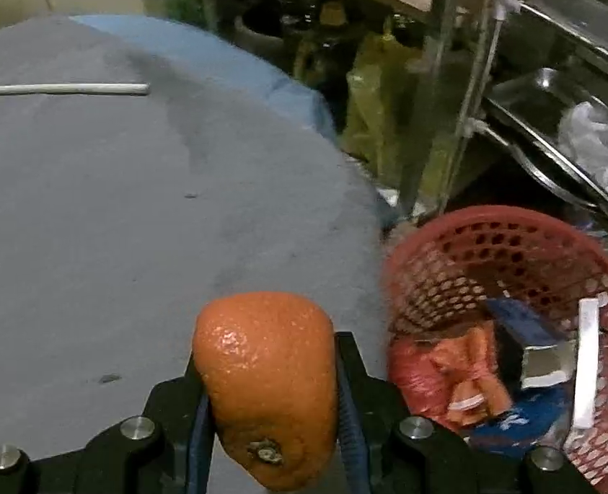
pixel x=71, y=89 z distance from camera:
347 millimetres
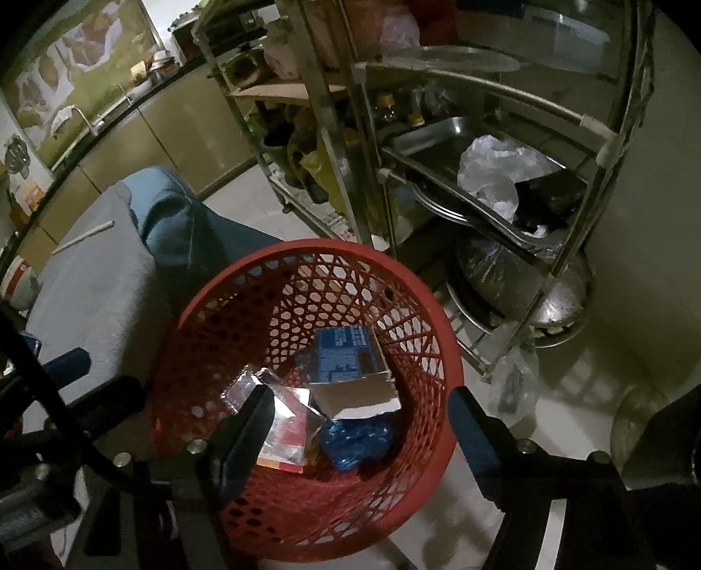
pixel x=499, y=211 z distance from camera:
296 millimetres
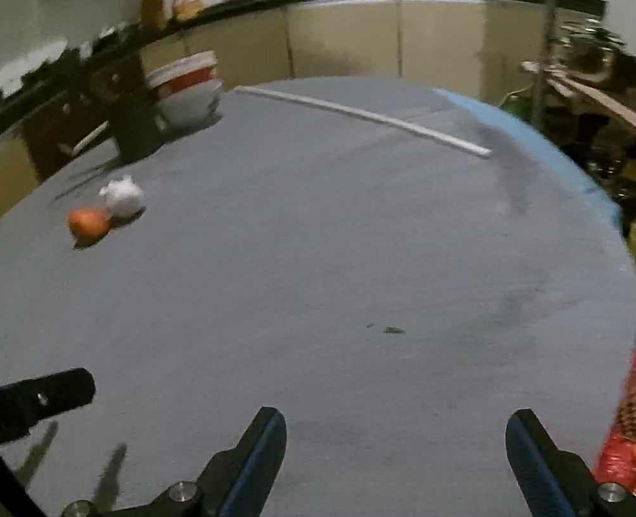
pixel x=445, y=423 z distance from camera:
170 millimetres
